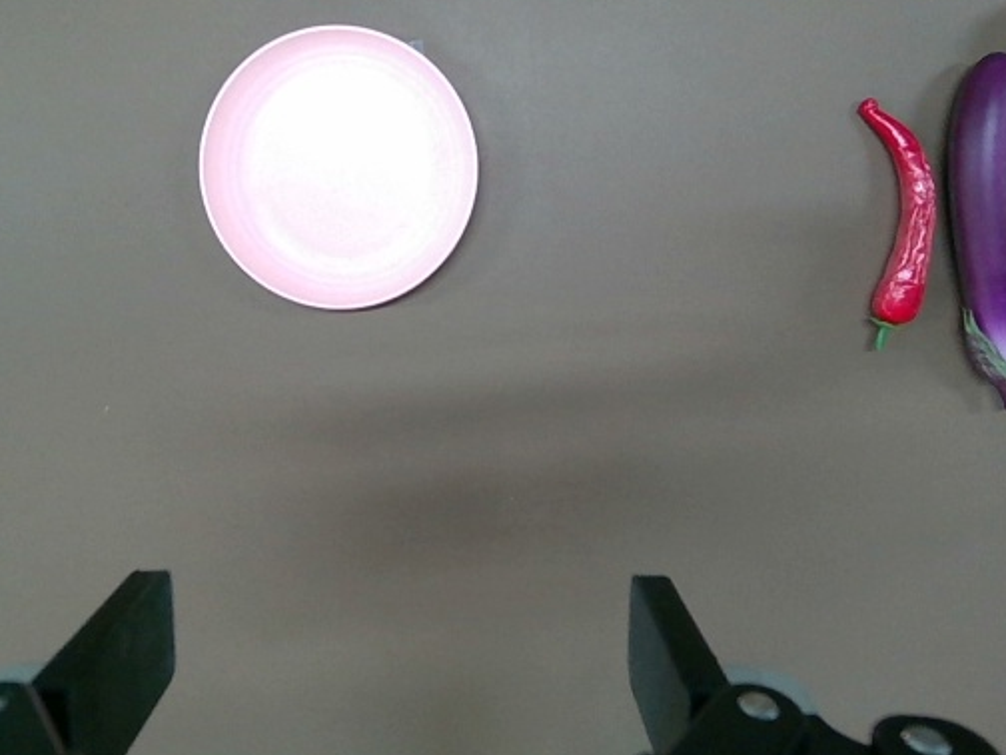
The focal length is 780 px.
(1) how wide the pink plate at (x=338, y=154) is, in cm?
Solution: Something like 19.6 cm.
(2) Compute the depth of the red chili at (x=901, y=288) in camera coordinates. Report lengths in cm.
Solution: Somewhere near 54.6 cm.
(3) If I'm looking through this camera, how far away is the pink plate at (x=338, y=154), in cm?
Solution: Roughly 56.1 cm.
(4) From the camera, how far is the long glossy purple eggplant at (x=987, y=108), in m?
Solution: 0.518 m or so.
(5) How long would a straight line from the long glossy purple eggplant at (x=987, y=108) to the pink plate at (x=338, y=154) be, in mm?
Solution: Roughly 447 mm in a straight line.
